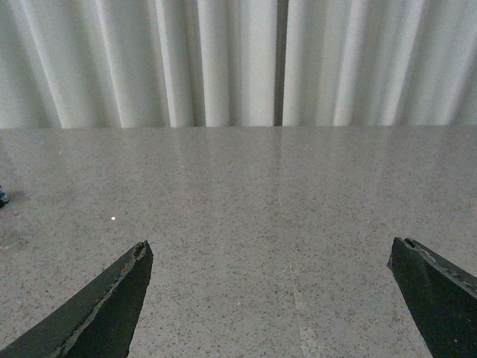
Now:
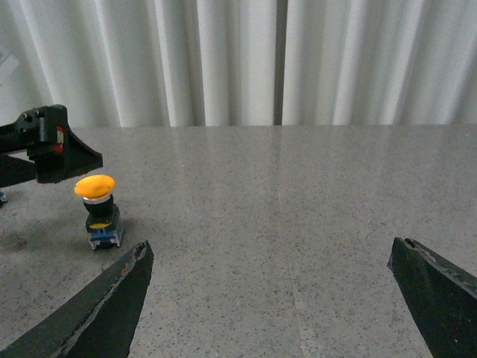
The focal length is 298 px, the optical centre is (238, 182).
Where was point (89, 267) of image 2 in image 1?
[90, 267]
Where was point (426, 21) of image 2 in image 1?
[426, 22]
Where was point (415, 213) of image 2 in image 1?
[415, 214]
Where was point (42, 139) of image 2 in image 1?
moved
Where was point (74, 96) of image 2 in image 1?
[75, 97]
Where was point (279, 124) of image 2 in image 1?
[279, 124]
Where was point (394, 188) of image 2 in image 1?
[394, 189]
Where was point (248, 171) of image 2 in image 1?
[248, 172]
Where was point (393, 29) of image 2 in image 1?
[394, 30]
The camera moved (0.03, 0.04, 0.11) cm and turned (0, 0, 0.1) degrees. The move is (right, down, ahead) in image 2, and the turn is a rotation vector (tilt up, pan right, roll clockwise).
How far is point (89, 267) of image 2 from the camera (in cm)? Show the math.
Match in image 1: (90, 267)
Lens distortion: small
Without the rotation = (90, 267) rotated by (0, 0, -0.1) degrees = (90, 267)
Shift in x = 90 − 89 = 1 px, too small to triangulate
Depth by eye ≈ 30.7 cm
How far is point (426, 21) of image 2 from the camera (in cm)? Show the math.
Match in image 1: (426, 22)
Lens distortion: small
Without the rotation = (426, 22) rotated by (0, 0, -0.1) degrees = (426, 22)
Shift in y = 22 − 21 = 1 px, too small to triangulate
Depth by eye ≈ 59.3 cm
